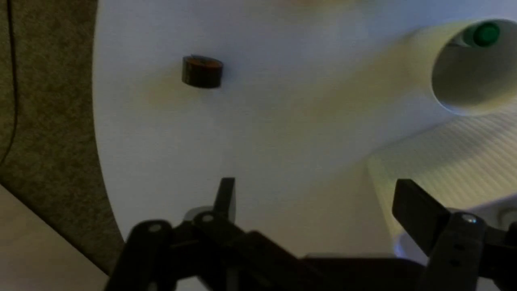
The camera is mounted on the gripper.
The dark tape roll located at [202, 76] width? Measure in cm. 5
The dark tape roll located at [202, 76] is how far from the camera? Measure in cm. 35
